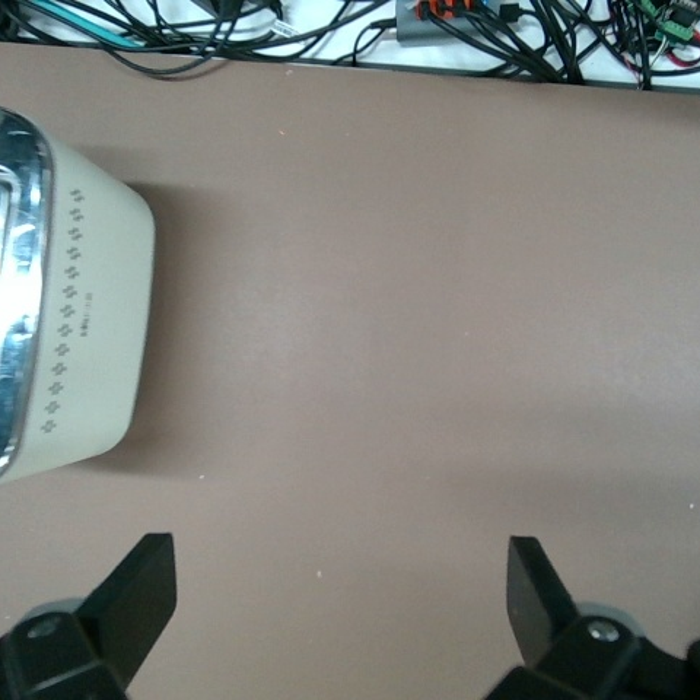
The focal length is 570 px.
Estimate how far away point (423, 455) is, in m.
0.512
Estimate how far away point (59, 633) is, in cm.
10.6
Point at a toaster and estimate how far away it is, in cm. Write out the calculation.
Location: (32, 247)
Edges: (29, 121), (29, 473)
Apparent size = 473 - 121 = 352 px
True size ≈ 23.1 cm
Depth = focal length × true size / apparent size = 570 × 23.1 / 352 = 37.4 cm
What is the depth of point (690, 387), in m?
0.504
